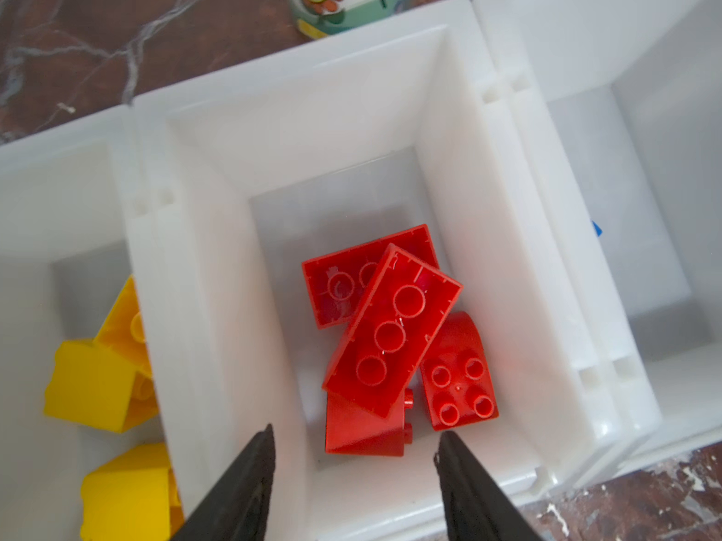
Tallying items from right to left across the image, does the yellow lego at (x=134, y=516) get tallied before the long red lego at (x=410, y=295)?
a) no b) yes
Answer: a
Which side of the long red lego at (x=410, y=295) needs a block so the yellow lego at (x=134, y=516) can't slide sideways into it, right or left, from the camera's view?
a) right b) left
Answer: b
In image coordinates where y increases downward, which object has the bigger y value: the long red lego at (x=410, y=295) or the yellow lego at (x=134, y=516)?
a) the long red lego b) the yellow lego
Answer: b
